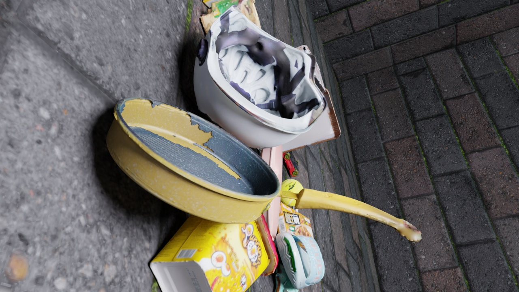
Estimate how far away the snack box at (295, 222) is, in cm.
88.1
